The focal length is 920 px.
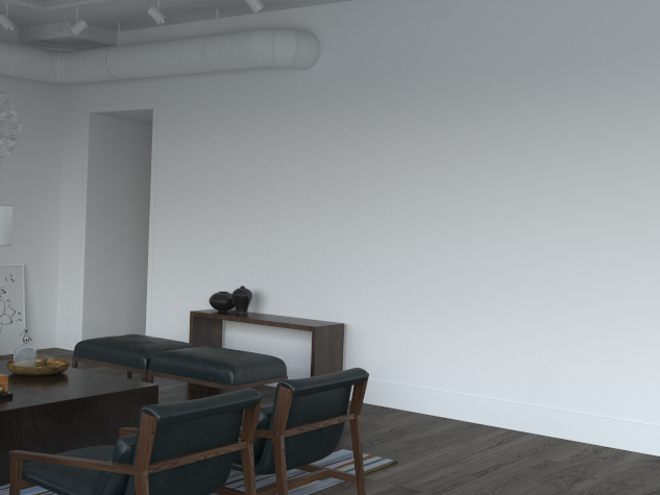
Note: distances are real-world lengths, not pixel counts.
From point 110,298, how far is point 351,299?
3378 millimetres

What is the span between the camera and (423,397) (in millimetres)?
7037

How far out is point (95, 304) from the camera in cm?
959

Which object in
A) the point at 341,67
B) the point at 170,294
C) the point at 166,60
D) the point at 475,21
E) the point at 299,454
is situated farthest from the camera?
the point at 170,294

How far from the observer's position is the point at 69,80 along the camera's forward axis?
9.01 metres

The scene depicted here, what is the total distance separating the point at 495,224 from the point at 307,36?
2258 mm

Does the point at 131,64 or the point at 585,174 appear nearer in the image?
the point at 585,174

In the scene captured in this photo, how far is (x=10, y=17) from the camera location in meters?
8.59

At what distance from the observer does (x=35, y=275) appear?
31.0 feet

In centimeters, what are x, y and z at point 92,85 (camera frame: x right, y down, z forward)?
(-241, -164, 935)

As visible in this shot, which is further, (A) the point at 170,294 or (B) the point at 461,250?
(A) the point at 170,294

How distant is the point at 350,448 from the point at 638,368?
1.96m

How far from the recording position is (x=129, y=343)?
22.8 ft

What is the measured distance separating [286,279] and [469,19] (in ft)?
8.63

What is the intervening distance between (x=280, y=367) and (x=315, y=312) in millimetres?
1145

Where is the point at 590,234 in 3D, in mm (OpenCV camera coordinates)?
(1767, -85, 6263)

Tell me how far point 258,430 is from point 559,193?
305 centimetres

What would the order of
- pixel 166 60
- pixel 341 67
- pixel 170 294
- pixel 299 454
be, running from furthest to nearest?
pixel 170 294 > pixel 166 60 > pixel 341 67 > pixel 299 454

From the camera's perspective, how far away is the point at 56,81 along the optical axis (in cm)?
905

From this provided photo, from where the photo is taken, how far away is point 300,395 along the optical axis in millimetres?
4341

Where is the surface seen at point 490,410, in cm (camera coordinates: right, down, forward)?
(116, 117, 670)

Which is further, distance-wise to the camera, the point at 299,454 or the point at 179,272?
the point at 179,272

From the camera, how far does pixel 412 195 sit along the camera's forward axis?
710 cm
